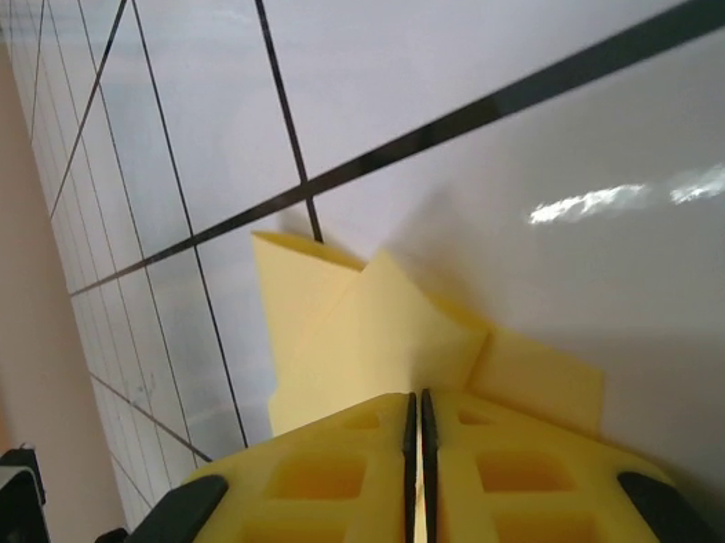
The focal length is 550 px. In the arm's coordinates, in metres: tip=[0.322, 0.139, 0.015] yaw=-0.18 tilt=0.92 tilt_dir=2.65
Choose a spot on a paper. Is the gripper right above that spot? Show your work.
Paper: at (363, 328)
Going straight down, the gripper lands at: (453, 403)
Offset right in the picture ≈ -0.023 m
Offset up in the picture ≈ 0.007 m
Picture right, in the arm's axes = (cos(yaw), sin(yaw)) = (cos(-0.18), sin(-0.18)) = (0.984, -0.179)
Picture up, in the arm's axes = (-sin(yaw), cos(yaw)) = (0.179, 0.984)
Move = offset right · picture right + offset up · picture up = -0.023 · (0.984, -0.179) + 0.007 · (0.179, 0.984) = (-0.021, 0.011) m
New position = tip + move = (0.322, 0.139) + (-0.021, 0.011) = (0.301, 0.150) m
Length of the move = √((-0.021)² + 0.011²) = 0.024 m
Lined up (within 0.02 m)? 0.024 ≥ 0.02, so no
